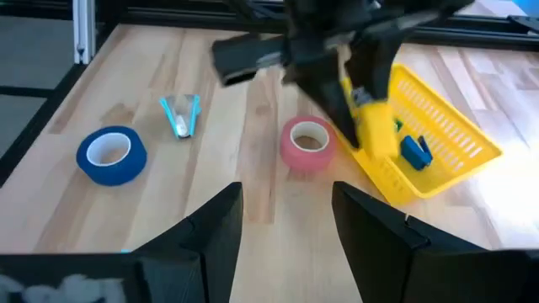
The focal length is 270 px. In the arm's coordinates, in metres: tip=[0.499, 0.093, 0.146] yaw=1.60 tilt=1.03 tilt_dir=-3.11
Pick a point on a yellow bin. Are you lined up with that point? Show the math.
Yellow bin: at (438, 134)
Going straight down, the gripper lands at: (282, 285)
Offset right in the image ≈ 0.177 m
Offset up in the image ≈ 0.148 m
Image right, in the arm's axes = (cos(yaw), sin(yaw)) = (cos(1.60), sin(1.60)) = (-0.029, 1.000)
Image up, in the arm's axes = (-sin(yaw), cos(yaw)) = (-1.000, -0.029)
Move = offset right × image right + offset up × image up = 0.177 × (-0.029, 1.000) + 0.148 × (-1.000, -0.029) = (-0.153, 0.173) m
New position = tip + move = (0.499, 0.093) + (-0.153, 0.173) = (0.346, 0.266) m
Distance to move = √((-0.153)² + 0.173²) = 0.231 m
Lined up (within 0.02 m)? 0.231 ≥ 0.02, so no
